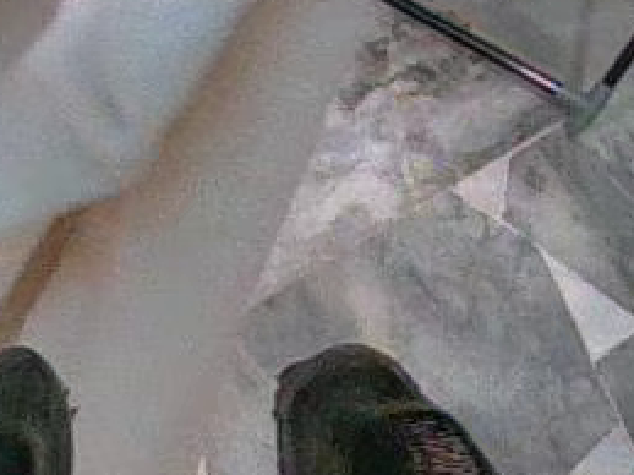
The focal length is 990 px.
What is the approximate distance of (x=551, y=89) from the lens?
122.2 cm

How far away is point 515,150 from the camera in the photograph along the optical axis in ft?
3.736

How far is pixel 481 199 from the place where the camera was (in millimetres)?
1065

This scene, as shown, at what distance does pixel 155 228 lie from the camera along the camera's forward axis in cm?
14.5

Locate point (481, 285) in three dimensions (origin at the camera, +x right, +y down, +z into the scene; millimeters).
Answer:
(155, 48, 988)

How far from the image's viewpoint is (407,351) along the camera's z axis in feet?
2.957

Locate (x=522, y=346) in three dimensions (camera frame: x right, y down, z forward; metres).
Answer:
(0.190, 0.104, 0.958)

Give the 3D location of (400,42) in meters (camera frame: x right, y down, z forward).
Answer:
(0.091, -0.220, 1.187)

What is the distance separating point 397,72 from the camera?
1.151m

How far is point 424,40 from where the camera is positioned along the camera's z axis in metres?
1.208

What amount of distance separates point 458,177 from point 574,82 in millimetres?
271

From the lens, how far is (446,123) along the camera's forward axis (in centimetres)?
112.5

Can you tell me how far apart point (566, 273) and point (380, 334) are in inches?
9.57

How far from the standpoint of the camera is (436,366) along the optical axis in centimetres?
90.5

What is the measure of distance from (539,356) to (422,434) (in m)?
0.909
